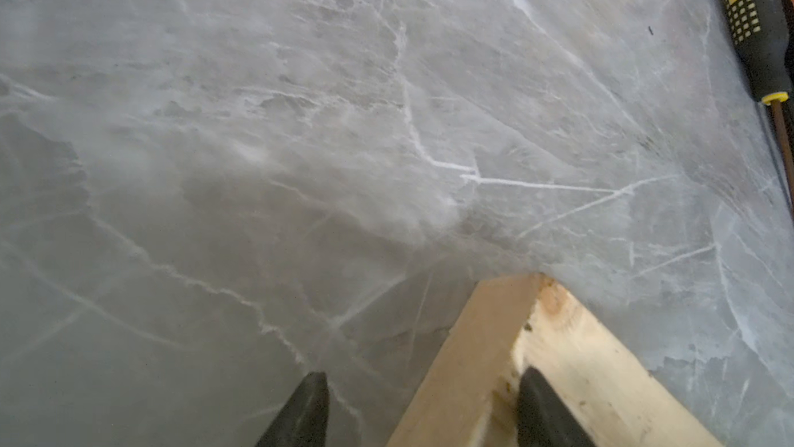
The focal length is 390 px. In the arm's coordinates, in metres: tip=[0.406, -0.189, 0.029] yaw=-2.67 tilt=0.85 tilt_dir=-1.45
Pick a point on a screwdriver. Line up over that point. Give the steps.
Screwdriver: pixel (754, 4)
Going straight down, the gripper lands at: (382, 376)
Error right in the picture ≈ 0.255 m
Error up in the picture ≈ 0.207 m
Picture right, in the arm's axes = (cos(yaw), sin(yaw)) = (cos(-2.67), sin(-2.67)) = (-0.891, -0.454)
Picture up, in the arm's axes = (-sin(yaw), cos(yaw)) = (0.454, -0.891)
Move = error right * picture right + error up * picture up = 0.255 * (-0.891, -0.454) + 0.207 * (0.454, -0.891) = (-0.133, -0.300) m
Goal = tip + move = (0.406, -0.189) + (-0.133, -0.300) = (0.273, -0.489) m
Length of the move = sqrt((-0.133)^2 + (-0.300)^2) = 0.328 m
Lined up before the move (within 0.02 m)? 0.328 >= 0.02, so no
